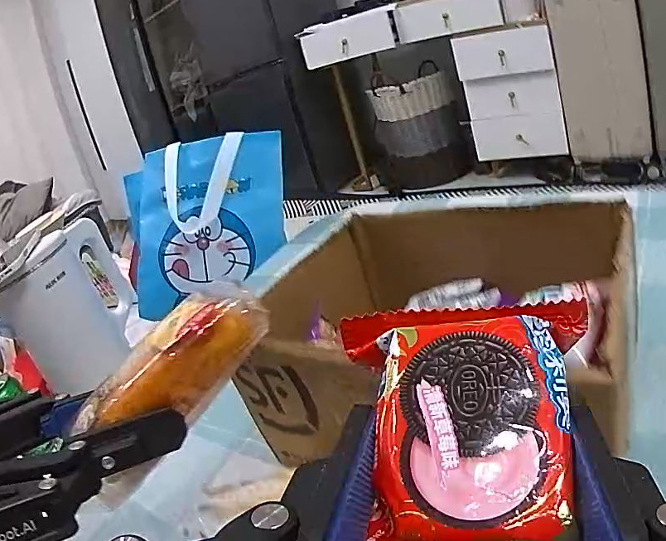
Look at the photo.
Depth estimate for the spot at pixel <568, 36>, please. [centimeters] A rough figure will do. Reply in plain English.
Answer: The spot at pixel <568, 36> sits 148 centimeters from the camera.
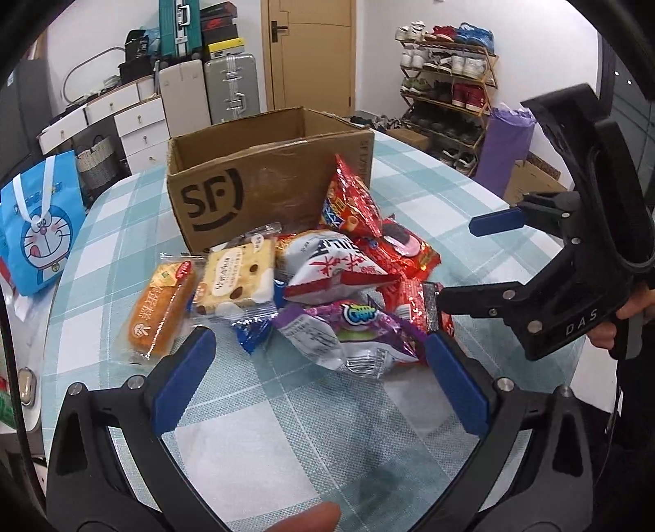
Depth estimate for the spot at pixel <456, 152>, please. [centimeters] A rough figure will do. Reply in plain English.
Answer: The spot at pixel <456, 152> sits 143 centimeters from the camera.
